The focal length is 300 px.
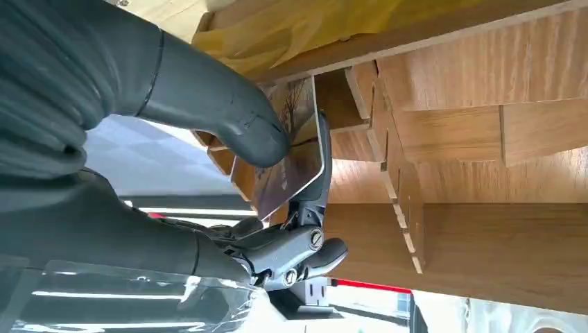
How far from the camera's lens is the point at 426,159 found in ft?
0.609

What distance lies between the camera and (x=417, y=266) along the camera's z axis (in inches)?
7.91

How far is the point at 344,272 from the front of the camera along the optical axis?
0.785 feet

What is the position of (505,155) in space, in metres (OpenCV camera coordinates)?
(0.113, -0.007, 0.160)

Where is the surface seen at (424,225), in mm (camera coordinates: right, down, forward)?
(97, 43, 224)

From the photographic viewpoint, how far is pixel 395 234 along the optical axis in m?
0.234

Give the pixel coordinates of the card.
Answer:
(294, 156)

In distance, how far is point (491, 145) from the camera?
6.43 inches

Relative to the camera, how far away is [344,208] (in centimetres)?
26.5

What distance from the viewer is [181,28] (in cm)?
20.8

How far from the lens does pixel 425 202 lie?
0.757 ft
